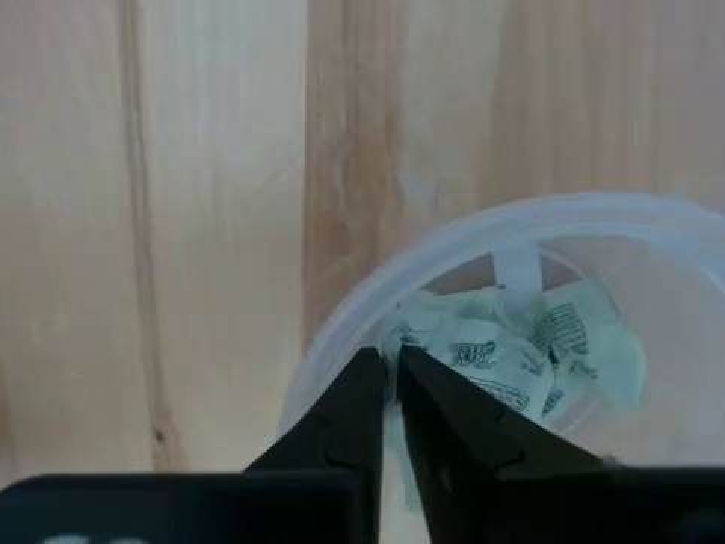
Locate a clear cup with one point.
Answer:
(700, 241)

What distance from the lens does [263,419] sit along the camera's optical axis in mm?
154

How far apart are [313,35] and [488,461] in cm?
10.6

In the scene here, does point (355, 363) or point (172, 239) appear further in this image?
point (172, 239)

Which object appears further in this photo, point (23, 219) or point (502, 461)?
point (23, 219)

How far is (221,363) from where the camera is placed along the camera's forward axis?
149 millimetres

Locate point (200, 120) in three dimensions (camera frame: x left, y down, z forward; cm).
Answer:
(4.3, -4.0, 12.8)

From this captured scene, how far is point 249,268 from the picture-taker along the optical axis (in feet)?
0.458

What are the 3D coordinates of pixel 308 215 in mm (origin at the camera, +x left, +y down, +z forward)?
(15, -16, 135)

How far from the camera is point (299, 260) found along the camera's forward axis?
0.139 m

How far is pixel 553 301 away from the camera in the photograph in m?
0.131

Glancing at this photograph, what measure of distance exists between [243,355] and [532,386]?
0.271 ft

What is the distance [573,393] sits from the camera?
0.136 m

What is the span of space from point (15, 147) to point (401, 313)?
115mm

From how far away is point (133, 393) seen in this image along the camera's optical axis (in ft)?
0.499

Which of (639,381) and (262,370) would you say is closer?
(639,381)

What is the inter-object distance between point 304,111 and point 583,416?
0.118 metres

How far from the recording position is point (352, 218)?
13.5 cm
